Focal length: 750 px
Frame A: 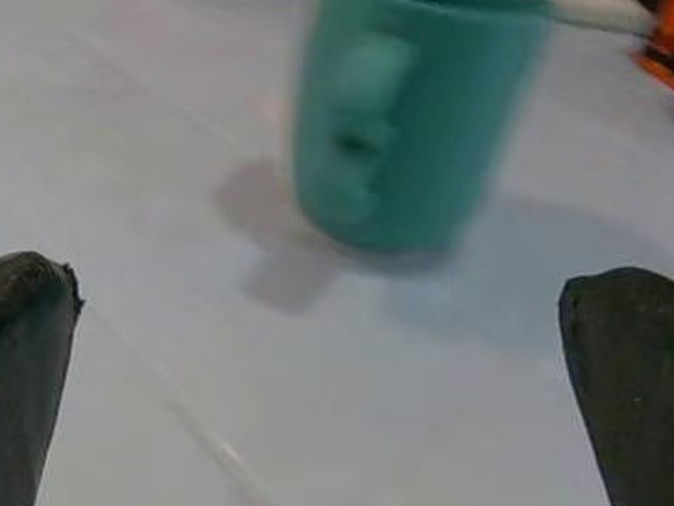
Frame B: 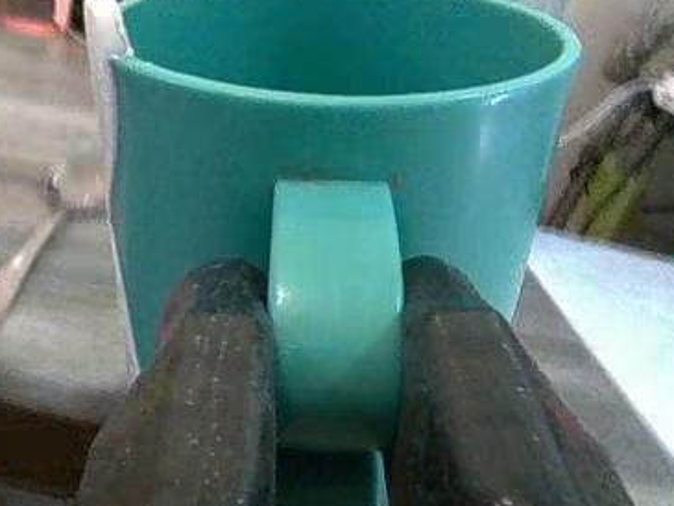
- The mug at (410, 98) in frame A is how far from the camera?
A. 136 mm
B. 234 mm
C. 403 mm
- B
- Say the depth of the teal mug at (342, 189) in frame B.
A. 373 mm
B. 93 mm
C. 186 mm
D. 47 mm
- B
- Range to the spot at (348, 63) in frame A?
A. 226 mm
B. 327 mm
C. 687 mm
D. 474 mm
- A
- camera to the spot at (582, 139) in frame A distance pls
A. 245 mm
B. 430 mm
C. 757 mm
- B
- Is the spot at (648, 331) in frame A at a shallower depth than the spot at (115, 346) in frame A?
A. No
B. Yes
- B
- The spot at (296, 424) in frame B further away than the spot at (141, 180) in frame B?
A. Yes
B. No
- B
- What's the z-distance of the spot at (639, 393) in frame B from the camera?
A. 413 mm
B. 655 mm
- A
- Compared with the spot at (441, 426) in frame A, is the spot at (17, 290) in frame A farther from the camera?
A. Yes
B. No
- B
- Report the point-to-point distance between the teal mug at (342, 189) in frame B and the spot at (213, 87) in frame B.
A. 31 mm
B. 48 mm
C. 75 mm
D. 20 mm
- D
